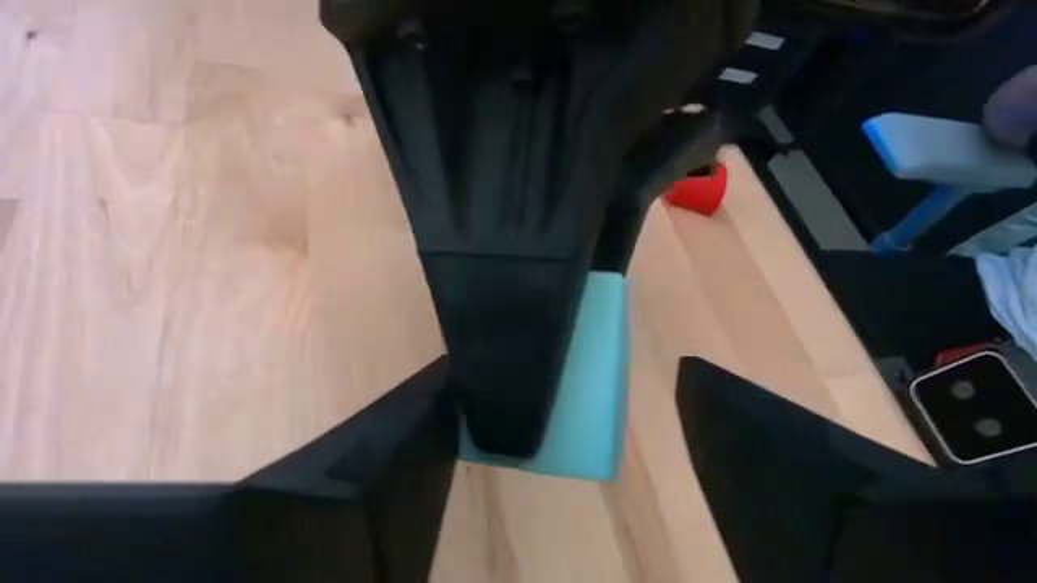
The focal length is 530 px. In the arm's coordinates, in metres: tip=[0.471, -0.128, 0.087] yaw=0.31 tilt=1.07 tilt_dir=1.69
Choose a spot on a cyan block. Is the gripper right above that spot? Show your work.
Cyan block: at (580, 451)
Going straight down, the gripper lands at: (471, 512)
Offset right in the image ~ -0.002 m
Offset up in the image ~ -0.017 m (as if seen from straight overhead; perspective puts the point's pixel above the landing spot)
Image right, in the arm's axes = (cos(yaw), sin(yaw)) = (cos(0.31), sin(0.31)) = (0.952, 0.305)
Image up, in the arm's axes = (-sin(yaw), cos(yaw)) = (-0.305, 0.952)
Move = offset right * image right + offset up * image up = -0.002 * (0.952, 0.305) + (-0.017) * (-0.305, 0.952) = (0.003, -0.017) m
Target = tip + move = (0.471, -0.128) + (0.003, -0.017) = (0.474, -0.145) m
Length of the move = sqrt(0.003**2 + (-0.017)**2) = 0.017 m
Lined up (within 0.02 m)? 0.017 < 0.02, so yes
